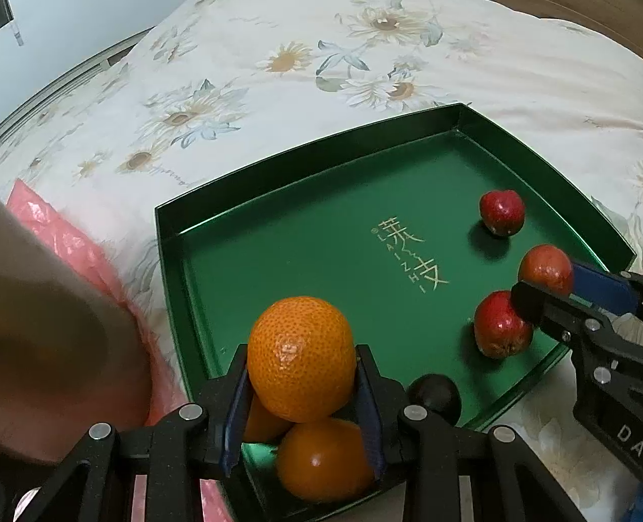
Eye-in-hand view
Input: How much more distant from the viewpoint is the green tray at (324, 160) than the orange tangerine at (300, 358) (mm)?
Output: 156
